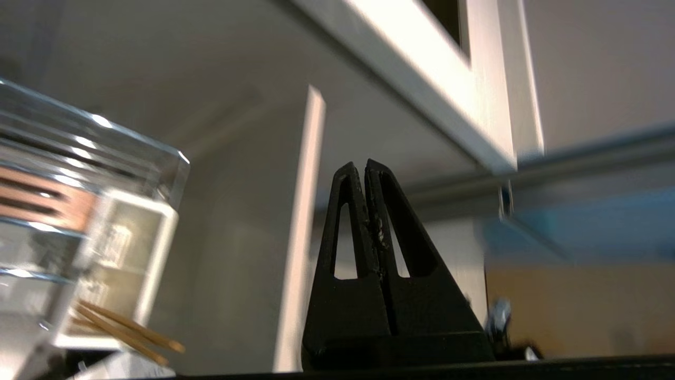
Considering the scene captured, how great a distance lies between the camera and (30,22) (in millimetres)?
383
